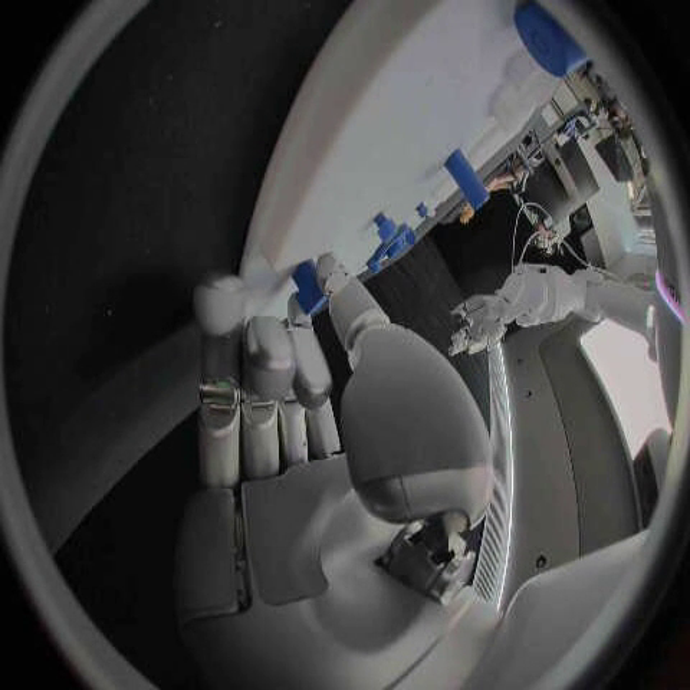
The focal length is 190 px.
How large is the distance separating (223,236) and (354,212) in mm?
62

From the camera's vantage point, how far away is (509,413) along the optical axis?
1474mm

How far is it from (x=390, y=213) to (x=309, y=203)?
10.3cm

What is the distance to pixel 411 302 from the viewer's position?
1287 millimetres

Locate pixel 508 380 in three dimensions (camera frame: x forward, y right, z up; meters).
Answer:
(1.779, 2.022, -0.346)

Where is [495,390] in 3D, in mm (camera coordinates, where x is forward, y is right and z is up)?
(1747, 1764, -418)

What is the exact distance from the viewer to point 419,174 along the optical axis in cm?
10.1

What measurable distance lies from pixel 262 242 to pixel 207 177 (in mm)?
32

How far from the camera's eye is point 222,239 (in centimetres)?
6.8

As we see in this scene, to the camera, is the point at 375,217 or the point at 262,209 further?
the point at 375,217

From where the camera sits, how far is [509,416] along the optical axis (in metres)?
1.452

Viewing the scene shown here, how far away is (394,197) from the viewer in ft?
0.361

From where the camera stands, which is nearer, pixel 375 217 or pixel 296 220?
pixel 296 220

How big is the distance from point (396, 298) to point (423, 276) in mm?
653

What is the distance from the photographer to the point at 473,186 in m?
0.099

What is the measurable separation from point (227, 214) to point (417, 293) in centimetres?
151.0

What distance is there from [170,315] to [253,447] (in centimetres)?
6.8

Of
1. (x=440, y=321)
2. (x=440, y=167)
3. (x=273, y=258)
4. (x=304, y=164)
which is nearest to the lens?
(x=304, y=164)

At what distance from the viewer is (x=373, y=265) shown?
289 millimetres

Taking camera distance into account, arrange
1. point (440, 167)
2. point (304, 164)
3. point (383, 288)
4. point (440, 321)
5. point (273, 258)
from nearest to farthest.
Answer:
1. point (304, 164)
2. point (273, 258)
3. point (440, 167)
4. point (383, 288)
5. point (440, 321)

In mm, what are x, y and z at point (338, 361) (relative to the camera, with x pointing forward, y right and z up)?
(751, -4, -53)

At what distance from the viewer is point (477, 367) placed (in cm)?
173.0

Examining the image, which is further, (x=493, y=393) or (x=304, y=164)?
(x=493, y=393)
